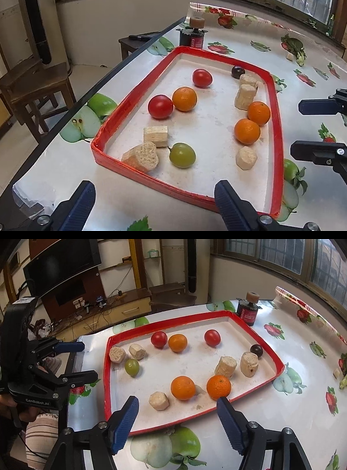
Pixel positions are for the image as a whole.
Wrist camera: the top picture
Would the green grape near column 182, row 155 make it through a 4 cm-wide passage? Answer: yes
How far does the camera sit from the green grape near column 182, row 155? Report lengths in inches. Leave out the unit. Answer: 7.2
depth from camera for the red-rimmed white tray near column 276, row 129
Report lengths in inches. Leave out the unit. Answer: 8.2
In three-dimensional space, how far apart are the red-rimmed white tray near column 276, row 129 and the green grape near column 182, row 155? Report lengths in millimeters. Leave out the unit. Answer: 147
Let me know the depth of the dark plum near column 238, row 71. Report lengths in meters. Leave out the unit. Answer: 0.312
